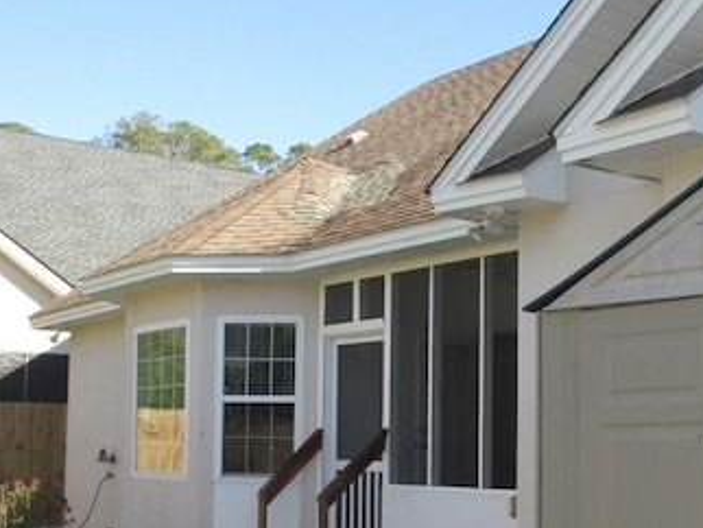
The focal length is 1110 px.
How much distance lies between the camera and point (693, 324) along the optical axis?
17.0 feet

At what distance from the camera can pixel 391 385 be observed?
1117cm

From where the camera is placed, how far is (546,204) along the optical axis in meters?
8.56

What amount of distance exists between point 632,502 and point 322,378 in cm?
706

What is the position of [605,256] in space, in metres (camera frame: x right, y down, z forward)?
(1.30, -0.04, 5.63)

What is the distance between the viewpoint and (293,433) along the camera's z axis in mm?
12277

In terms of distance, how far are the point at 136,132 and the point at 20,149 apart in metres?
34.6

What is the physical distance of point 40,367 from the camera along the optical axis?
22.2 m

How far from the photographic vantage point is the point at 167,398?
1327 centimetres

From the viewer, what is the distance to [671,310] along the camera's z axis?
17.4 ft

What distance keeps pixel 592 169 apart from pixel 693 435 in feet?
10.2

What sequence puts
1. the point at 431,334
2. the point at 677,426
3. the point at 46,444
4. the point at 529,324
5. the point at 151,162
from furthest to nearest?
the point at 151,162, the point at 46,444, the point at 431,334, the point at 529,324, the point at 677,426

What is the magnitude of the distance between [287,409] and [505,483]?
11.2 feet

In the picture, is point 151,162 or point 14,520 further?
point 151,162

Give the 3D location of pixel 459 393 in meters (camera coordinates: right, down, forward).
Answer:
(1.02, 1.22, 10.33)

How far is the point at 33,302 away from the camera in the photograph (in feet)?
73.6

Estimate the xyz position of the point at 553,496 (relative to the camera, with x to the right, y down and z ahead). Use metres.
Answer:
(1.08, 1.24, 5.79)

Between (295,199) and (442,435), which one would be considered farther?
(295,199)

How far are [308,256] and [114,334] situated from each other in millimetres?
5834

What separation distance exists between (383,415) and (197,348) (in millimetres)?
2443

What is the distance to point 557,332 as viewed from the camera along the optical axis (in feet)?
19.3

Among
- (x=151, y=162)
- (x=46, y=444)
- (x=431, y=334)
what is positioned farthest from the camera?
(x=151, y=162)

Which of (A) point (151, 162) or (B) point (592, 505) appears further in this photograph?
(A) point (151, 162)
